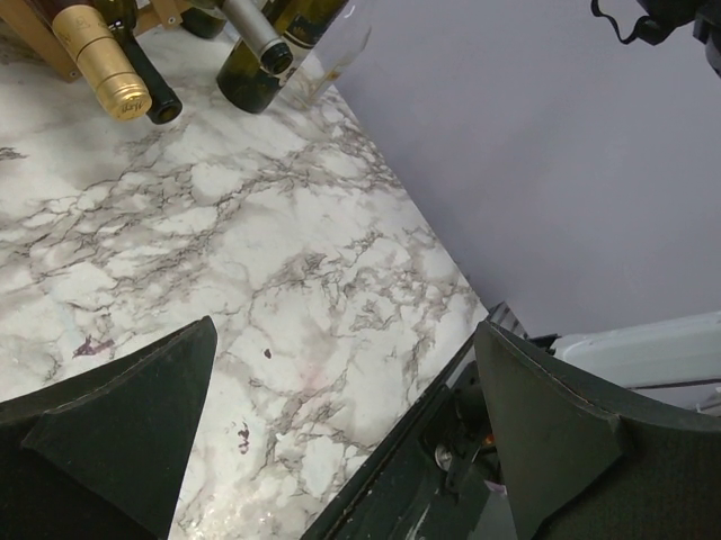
Question: Work out how far left or right the wine bottle at pixel (171,106) is from the claw. In centimetres, please.
Answer: From here, 15.4 centimeters left.

Question: Robot self-check: advance 20 centimeters in gripper direction; still short of the wine bottle at pixel (171,106)?
Answer: yes

